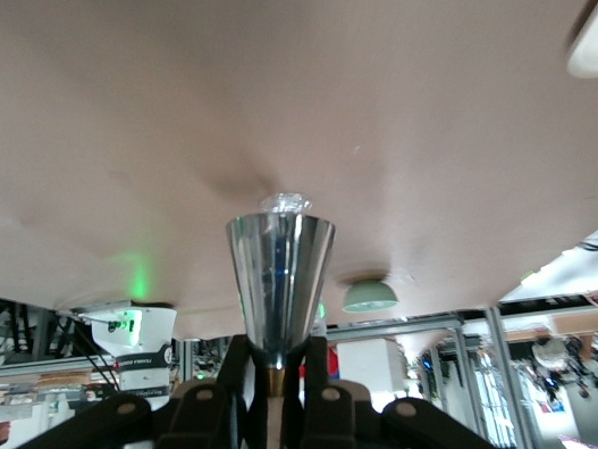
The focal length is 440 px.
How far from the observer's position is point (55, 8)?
0.260 m

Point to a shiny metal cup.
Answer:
(279, 289)

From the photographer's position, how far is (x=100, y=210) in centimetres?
53.9

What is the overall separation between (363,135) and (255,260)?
0.304 metres

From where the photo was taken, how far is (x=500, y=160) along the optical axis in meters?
0.505

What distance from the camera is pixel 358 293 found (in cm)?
102.3

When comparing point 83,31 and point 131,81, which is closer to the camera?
point 83,31

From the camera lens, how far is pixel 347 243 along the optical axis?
0.757 m

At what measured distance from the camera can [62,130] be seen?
37.6 cm

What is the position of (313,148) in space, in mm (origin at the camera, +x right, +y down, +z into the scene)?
(15, -77, 443)

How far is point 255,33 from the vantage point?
11.48 inches

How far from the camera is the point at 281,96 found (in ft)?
1.175

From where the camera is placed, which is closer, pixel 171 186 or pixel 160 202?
pixel 171 186

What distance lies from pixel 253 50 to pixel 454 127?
0.223 metres

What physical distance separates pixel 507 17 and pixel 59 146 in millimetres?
382

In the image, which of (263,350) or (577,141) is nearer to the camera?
(263,350)

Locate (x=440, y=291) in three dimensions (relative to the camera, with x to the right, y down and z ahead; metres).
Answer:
(0.414, 0.195, 1.281)

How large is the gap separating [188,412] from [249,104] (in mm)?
293
